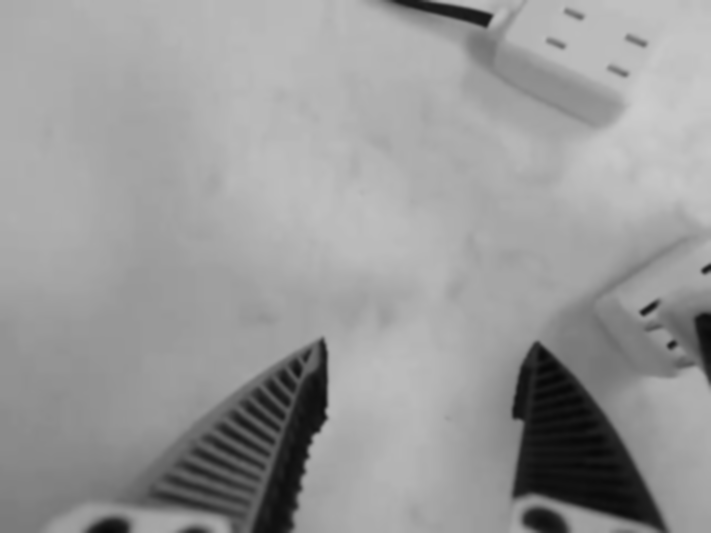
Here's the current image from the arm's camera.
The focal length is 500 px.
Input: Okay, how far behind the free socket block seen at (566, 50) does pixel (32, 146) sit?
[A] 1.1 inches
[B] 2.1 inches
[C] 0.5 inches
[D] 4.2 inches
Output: A
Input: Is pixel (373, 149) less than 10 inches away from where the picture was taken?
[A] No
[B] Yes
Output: B
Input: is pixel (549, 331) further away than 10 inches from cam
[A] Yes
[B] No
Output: B
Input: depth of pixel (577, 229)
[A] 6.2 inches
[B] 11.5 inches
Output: A
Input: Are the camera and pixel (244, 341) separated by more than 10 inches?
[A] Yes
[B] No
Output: B
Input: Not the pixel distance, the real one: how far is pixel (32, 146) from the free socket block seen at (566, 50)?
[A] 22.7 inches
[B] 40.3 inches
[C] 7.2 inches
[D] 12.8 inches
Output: C
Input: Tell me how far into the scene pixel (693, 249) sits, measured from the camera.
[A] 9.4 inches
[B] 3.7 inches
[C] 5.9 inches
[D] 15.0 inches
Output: C
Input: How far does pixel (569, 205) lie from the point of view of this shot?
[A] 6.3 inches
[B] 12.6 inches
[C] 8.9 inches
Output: A
